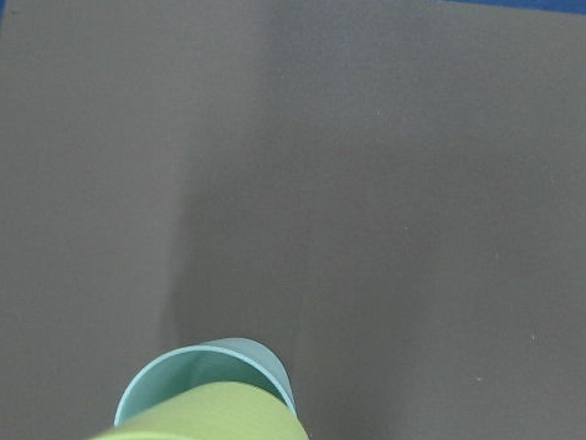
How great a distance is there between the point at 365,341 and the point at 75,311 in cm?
16.6

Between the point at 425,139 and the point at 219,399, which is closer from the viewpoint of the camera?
the point at 219,399

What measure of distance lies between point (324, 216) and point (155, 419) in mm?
189

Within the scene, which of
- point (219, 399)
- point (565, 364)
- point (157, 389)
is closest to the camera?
point (219, 399)

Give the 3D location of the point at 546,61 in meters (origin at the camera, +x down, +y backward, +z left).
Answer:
(-0.086, -0.315, -0.138)

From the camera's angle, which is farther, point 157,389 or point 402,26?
point 402,26

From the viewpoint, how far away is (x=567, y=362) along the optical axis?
12.14 inches

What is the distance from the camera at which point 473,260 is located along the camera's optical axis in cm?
31.4

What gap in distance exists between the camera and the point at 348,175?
32.0 centimetres

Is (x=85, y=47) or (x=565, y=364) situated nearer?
(x=565, y=364)

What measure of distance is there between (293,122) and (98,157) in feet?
0.38

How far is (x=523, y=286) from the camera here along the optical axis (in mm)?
311

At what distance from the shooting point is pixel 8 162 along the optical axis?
33.2cm

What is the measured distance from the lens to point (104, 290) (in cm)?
32.5

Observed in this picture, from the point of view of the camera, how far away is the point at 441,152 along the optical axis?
317 millimetres

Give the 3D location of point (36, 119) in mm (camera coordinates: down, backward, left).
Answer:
(-59, -332, 151)

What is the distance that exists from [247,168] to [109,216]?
0.09 meters

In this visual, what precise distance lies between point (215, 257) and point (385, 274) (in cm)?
9.5

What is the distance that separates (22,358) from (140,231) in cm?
10.1

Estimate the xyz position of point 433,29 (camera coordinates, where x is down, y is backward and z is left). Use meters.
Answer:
(-0.106, -0.320, -0.078)

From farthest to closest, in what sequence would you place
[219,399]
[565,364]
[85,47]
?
1. [85,47]
2. [565,364]
3. [219,399]

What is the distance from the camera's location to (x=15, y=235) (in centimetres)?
33.0

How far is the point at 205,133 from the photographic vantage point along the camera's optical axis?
1.067 feet
